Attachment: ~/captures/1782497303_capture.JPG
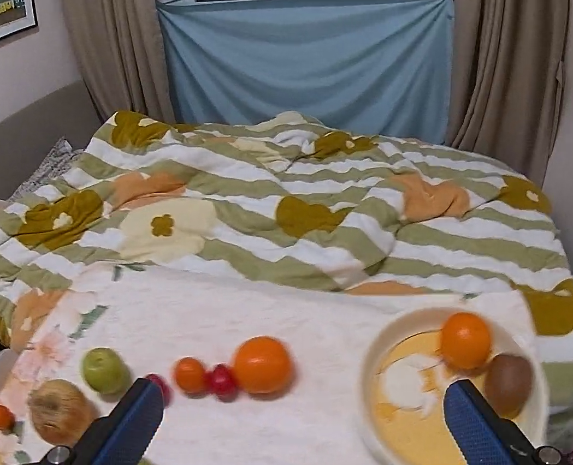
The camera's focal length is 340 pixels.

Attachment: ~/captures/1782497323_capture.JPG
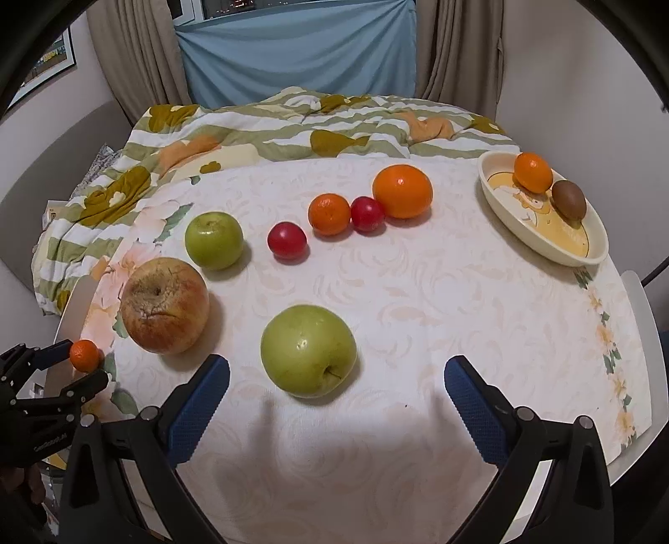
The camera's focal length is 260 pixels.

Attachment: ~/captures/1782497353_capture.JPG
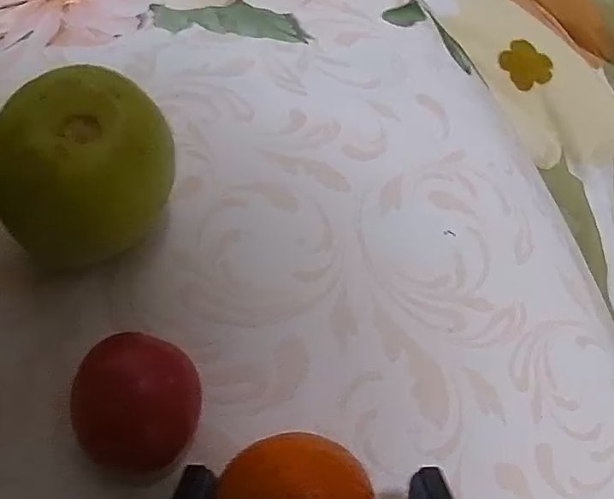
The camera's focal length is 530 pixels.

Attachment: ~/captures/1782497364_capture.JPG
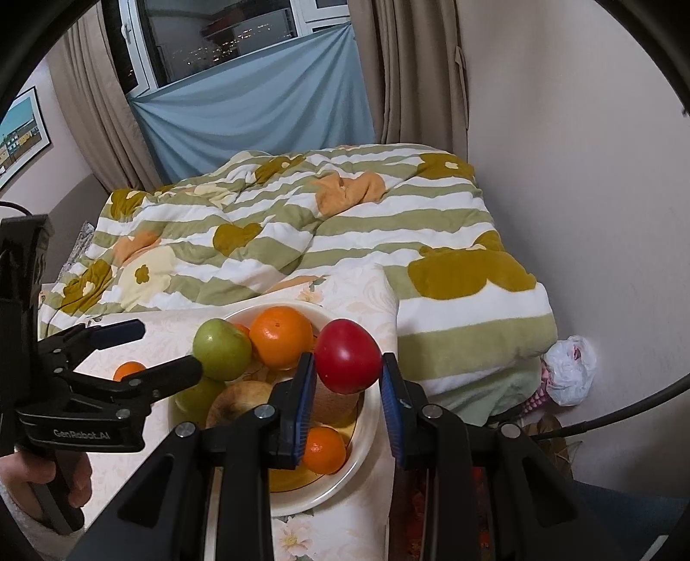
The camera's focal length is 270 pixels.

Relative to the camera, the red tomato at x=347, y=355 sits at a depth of 105 mm.
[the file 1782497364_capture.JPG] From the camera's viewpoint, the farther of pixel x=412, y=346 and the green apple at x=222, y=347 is pixel x=412, y=346.
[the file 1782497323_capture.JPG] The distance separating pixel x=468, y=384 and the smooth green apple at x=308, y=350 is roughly 77 mm.
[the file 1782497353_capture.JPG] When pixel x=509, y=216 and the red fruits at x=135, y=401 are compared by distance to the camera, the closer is the red fruits at x=135, y=401.
